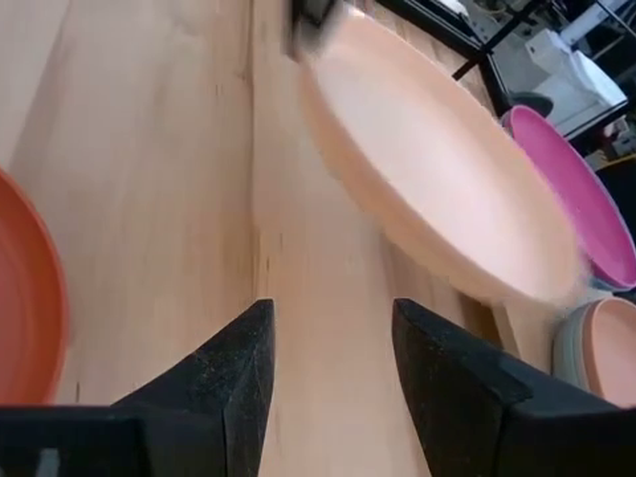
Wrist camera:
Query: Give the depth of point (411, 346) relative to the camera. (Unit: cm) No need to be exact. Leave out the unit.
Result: 9
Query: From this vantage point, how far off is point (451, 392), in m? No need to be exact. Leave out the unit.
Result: 0.08
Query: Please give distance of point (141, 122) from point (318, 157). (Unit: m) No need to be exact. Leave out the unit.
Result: 0.14
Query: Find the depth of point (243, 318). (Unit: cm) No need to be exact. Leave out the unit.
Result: 9
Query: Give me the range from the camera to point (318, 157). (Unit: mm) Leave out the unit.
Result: 348
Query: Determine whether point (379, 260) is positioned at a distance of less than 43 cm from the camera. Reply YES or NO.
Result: YES
